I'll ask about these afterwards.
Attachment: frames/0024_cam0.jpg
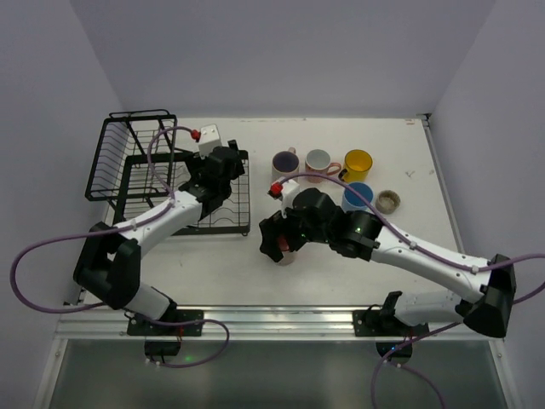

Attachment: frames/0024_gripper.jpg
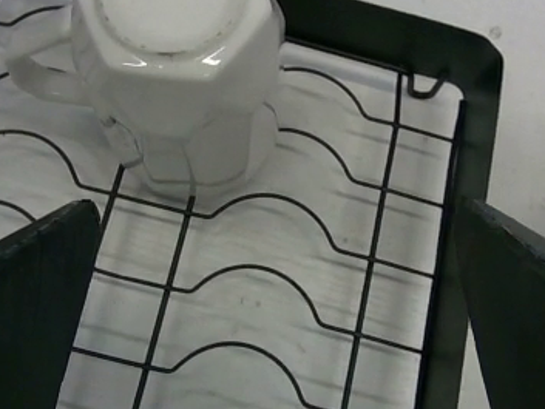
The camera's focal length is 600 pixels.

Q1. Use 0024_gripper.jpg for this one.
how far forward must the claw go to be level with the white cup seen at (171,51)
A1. It's 64 millimeters.

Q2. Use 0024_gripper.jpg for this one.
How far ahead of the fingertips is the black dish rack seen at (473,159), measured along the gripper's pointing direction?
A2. Roughly 102 millimeters ahead of the tips.

